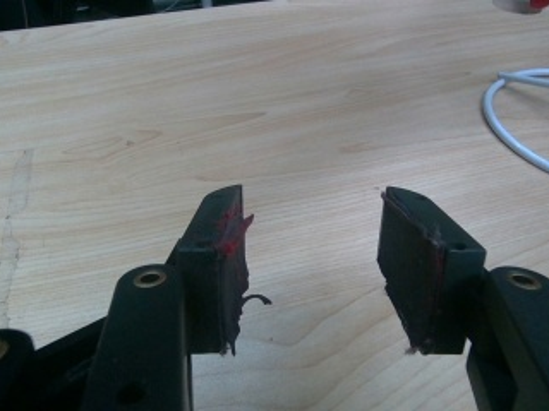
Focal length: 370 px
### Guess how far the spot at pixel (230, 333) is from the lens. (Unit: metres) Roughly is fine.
0.08

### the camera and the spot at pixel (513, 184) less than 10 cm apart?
No

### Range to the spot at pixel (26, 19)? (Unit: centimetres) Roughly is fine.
106

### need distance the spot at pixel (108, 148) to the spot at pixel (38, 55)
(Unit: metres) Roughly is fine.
0.15

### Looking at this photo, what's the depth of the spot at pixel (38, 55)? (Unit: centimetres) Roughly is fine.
32

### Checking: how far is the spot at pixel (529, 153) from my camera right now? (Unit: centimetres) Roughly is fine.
23

